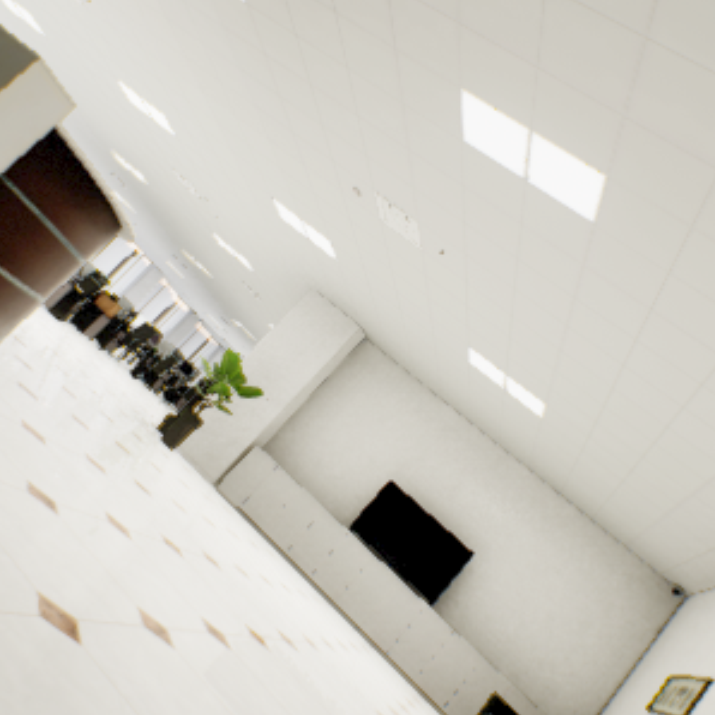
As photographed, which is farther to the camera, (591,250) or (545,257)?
(545,257)

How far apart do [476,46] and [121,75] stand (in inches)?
282

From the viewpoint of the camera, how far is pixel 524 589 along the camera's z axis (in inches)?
388

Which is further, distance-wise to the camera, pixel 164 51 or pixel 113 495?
pixel 164 51

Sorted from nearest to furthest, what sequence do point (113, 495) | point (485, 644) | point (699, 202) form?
point (699, 202) → point (113, 495) → point (485, 644)

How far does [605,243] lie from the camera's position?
14.8 ft

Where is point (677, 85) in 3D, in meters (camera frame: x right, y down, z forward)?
(1.34, -1.14, 3.14)

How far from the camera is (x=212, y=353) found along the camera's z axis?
3464 cm

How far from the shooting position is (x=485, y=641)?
31.8ft

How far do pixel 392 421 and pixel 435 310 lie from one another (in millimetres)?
3287

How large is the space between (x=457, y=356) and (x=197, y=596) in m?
5.13

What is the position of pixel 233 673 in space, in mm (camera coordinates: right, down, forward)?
(-526, 1343, 3358)

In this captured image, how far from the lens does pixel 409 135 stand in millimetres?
5253

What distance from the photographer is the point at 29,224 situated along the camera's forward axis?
3156mm

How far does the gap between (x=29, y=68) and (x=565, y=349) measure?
15.4 ft

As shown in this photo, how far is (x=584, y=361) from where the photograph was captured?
20.1 feet

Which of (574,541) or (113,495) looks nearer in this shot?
(113,495)

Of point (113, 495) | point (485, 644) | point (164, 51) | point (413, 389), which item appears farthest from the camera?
point (413, 389)

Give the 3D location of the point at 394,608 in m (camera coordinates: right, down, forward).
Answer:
(0.46, 3.03, 9.50)

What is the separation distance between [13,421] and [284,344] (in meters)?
7.11

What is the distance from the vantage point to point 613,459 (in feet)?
24.6

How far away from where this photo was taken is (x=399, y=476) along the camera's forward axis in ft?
34.7

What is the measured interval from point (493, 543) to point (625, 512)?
79.8 inches
